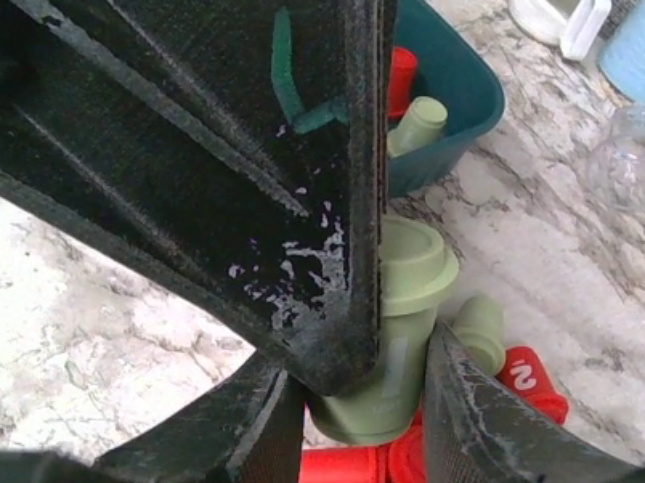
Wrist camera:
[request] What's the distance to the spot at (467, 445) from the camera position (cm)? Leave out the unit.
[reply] 7.9
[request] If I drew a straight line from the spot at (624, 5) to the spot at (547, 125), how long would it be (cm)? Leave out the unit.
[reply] 22.7
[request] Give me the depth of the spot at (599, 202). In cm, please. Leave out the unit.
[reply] 46.4
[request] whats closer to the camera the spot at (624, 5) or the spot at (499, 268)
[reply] spot at (499, 268)
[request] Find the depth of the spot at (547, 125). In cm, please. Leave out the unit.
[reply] 50.3
